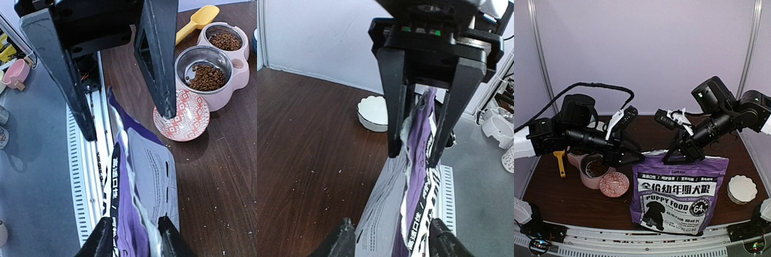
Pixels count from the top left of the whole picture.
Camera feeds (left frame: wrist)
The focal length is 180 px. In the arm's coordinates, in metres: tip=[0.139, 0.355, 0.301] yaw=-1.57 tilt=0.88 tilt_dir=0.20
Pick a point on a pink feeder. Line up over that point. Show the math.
Pink feeder: at (228, 91)
Spot straight below the gripper: (167, 210)
Offset right in the image ≈ 0.166 m
Offset up in the image ≈ 0.239 m
Image right, in the arm's axes = (cos(yaw), sin(yaw)) = (cos(-1.57), sin(-1.57)) = (0.001, -1.000)
Image up, in the arm's axes = (-sin(yaw), cos(yaw)) = (1.000, 0.001)
Move = offset right × image right + offset up × image up = 0.166 × (0.001, -1.000) + 0.239 × (1.000, 0.001) = (0.239, -0.166) m
Target = tip + move = (0.139, 0.355) + (0.239, -0.166) = (0.378, 0.189) m
Length of the move = √(0.239² + (-0.166)²) = 0.291 m
Lined up already (within 0.02 m)? 0.291 ≥ 0.02, so no
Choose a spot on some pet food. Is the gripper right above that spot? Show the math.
Pet food: at (206, 80)
Spot straight below the gripper: (167, 210)
Offset right in the image ≈ 0.122 m
Offset up in the image ≈ 0.275 m
Image right, in the arm's axes = (cos(yaw), sin(yaw)) = (cos(-1.57), sin(-1.57)) = (0.001, -1.000)
Image up, in the arm's axes = (-sin(yaw), cos(yaw)) = (1.000, 0.001)
Move = offset right × image right + offset up × image up = 0.122 × (0.001, -1.000) + 0.275 × (1.000, 0.001) = (0.275, -0.122) m
Target = tip + move = (0.139, 0.355) + (0.275, -0.122) = (0.414, 0.233) m
Length of the move = √(0.275² + (-0.122)²) = 0.301 m
Lined up (within 0.02 m)? 0.301 ≥ 0.02, so no
